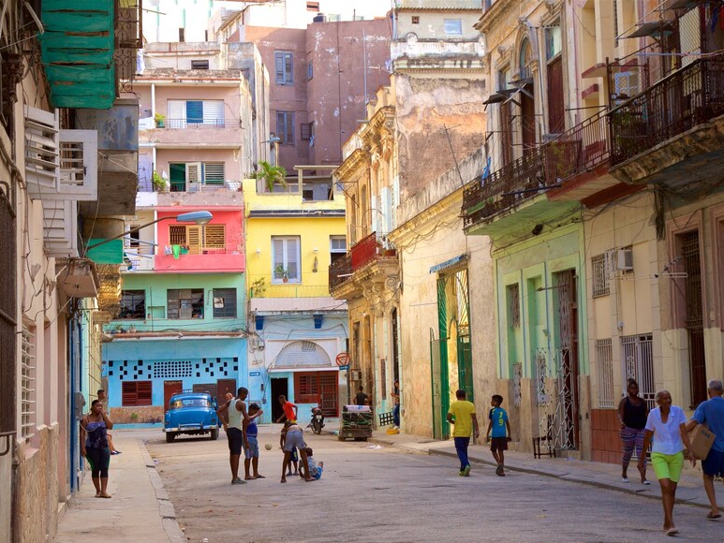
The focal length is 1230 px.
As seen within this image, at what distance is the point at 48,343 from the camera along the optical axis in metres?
15.3

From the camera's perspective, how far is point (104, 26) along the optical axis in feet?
37.2

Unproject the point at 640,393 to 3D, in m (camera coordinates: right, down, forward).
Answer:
(4.86, 2.14, 21.51)

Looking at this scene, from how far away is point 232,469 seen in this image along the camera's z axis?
21398mm

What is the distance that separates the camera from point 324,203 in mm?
58881

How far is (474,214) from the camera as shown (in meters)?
27.4

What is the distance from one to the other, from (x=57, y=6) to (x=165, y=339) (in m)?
46.5

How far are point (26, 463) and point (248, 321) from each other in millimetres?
47407

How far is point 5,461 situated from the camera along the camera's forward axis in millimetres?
9095

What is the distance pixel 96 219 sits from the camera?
22.0m

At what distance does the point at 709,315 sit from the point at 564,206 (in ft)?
20.0

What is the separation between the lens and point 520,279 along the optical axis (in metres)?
27.7

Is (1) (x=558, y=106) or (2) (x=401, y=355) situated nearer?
(1) (x=558, y=106)

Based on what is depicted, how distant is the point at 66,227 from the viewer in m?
13.6

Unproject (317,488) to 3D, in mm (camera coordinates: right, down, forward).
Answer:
(-702, 3459, 19659)

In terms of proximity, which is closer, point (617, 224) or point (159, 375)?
point (617, 224)

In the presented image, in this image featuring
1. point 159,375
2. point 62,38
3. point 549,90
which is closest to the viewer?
point 62,38

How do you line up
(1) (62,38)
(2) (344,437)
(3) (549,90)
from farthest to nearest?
1. (2) (344,437)
2. (3) (549,90)
3. (1) (62,38)

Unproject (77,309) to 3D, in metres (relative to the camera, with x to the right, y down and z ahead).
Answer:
(-5.14, 0.68, 22.27)

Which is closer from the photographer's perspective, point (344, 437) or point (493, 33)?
point (493, 33)

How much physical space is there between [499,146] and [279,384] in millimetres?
31001

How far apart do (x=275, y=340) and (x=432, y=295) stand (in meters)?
23.0

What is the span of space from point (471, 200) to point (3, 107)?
730 inches
